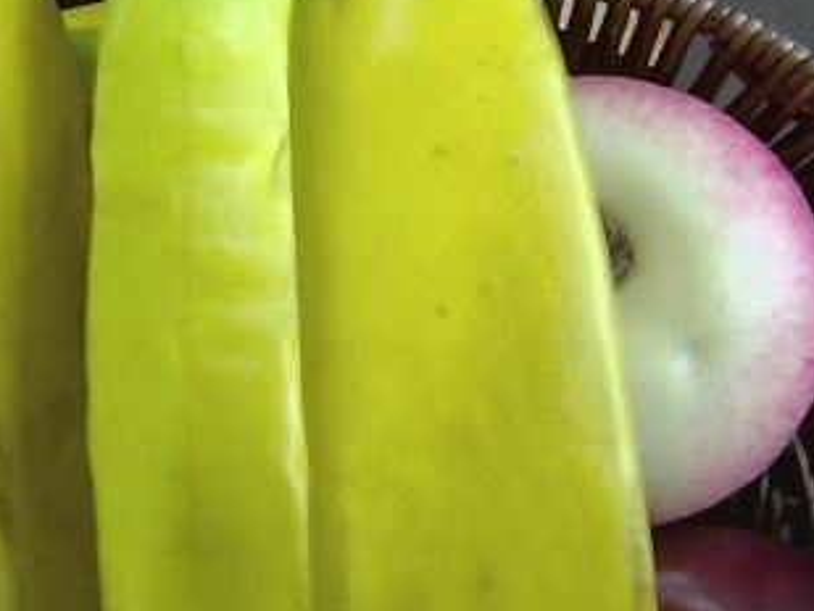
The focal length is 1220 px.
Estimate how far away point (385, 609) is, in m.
0.11
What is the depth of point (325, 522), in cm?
11.0
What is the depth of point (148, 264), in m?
0.14
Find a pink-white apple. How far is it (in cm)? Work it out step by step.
Pixel: (720, 254)
Opposite edges: (687, 97), (756, 475)
Apparent size = sqrt((756 - 687)^2 + (475 - 97)^2) = 384 px
True size: about 6.5 cm
Depth = focal length * true size / apparent size = 1220 * 6.5 / 384 = 20.7 cm
